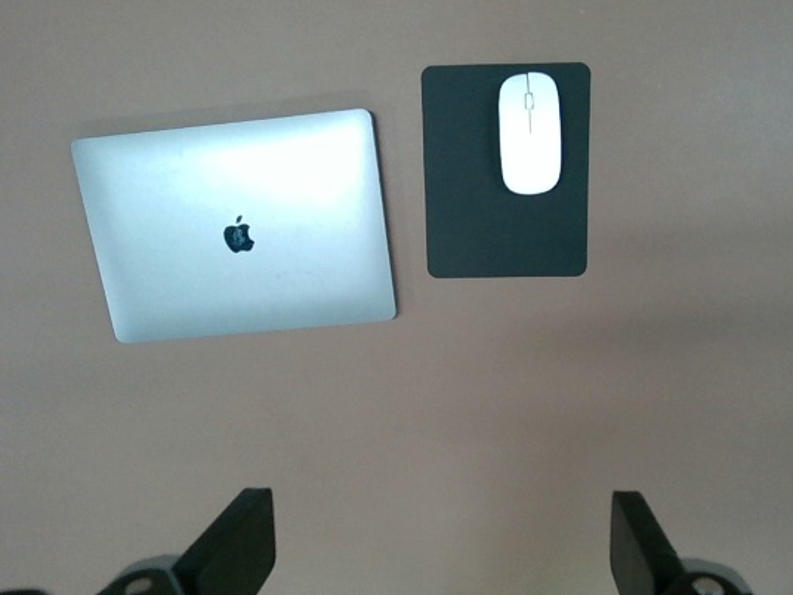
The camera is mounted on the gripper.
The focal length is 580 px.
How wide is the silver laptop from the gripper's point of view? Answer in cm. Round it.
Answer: Somewhere near 21cm.
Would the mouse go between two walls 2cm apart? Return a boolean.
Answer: False
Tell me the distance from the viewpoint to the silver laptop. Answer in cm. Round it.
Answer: About 59cm.
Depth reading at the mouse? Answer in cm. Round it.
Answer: 55cm from the camera.
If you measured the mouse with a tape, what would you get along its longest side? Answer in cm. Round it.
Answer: close to 11cm
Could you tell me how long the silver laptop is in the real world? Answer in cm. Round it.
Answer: Roughly 31cm at its longest.
